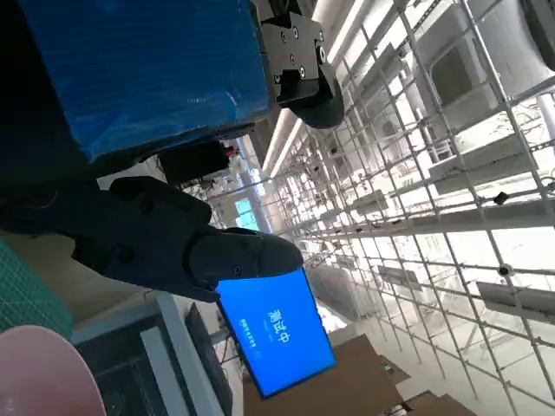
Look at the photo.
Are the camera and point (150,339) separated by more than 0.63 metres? yes
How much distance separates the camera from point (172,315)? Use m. About 1.041 metres.
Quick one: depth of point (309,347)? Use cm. Point (309,347) sits about 132.2 centimetres away.
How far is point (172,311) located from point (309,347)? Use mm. ~574 millimetres
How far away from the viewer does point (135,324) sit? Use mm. Looks like 1137 millimetres.
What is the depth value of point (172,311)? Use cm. Roughly 104.3 centimetres from the viewpoint.
